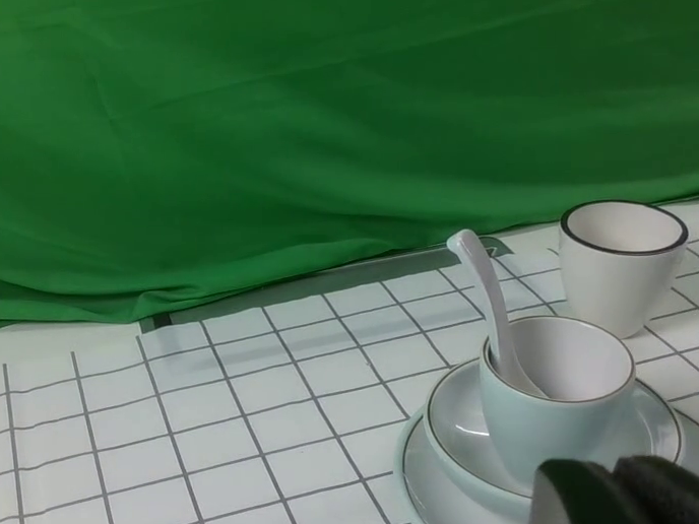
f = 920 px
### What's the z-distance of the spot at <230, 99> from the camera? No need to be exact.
66 cm

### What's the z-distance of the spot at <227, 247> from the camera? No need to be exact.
71 cm

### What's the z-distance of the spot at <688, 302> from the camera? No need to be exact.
69 cm

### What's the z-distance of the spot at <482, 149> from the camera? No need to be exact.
75 cm

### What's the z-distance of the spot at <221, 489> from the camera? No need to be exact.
52 cm

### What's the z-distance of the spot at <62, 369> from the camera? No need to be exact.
62 cm

